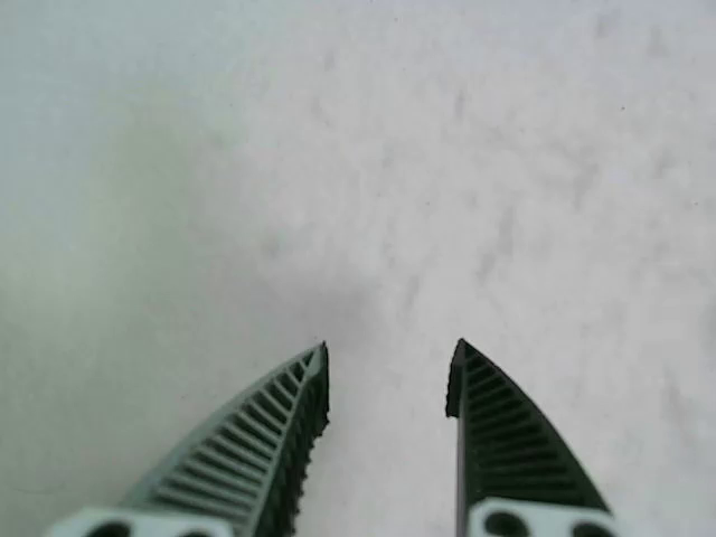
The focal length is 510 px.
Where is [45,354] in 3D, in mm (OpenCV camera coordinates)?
(-100, 31, 170)

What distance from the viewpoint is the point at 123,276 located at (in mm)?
171

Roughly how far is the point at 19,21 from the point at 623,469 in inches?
9.99

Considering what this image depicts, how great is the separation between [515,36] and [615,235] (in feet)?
0.23

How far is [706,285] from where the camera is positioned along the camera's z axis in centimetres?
14.6

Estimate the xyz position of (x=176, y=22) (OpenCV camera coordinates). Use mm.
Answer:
(-60, -85, 182)

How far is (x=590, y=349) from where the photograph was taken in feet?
0.48

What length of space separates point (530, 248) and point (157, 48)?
14.5cm

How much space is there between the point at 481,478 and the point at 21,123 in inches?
7.53

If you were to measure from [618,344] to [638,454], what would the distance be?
1.21 inches

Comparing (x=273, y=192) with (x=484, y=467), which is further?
(x=273, y=192)

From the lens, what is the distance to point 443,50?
16.7 cm

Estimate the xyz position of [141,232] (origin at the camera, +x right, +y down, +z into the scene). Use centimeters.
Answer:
(-6.9, -1.0, 17.2)

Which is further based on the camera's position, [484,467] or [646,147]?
[646,147]

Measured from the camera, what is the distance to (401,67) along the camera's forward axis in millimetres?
168

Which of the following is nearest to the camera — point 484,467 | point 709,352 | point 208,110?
point 484,467

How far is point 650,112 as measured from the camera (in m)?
0.15

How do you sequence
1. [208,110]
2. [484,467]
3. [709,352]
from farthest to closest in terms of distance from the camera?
[208,110]
[709,352]
[484,467]

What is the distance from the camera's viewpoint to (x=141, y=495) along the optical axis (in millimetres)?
79

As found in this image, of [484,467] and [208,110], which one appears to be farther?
[208,110]

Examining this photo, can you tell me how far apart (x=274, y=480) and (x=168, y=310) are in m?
0.10

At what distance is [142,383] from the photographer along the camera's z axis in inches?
6.46

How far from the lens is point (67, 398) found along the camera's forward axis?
0.548 feet
